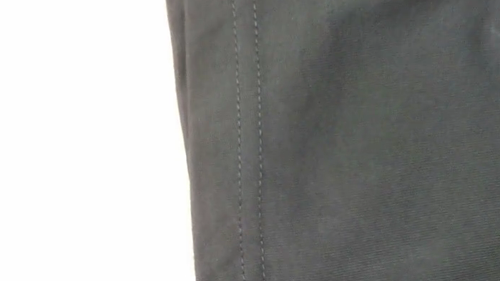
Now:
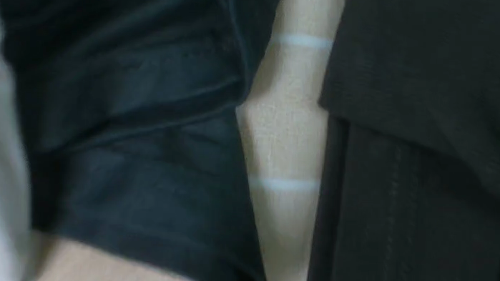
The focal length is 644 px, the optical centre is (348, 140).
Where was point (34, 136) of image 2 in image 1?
out of view
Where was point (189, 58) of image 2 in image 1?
out of view
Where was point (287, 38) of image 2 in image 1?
out of view
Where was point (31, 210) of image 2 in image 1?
out of view
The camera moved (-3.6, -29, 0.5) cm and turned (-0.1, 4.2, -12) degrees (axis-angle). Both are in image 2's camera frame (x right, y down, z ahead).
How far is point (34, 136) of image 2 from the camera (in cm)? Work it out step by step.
In image 1: out of view, so can't triangulate
Estimated depth ≈ 14.6 cm
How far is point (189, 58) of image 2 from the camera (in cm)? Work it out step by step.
In image 1: out of view, so can't triangulate
Estimated depth ≈ 15.2 cm
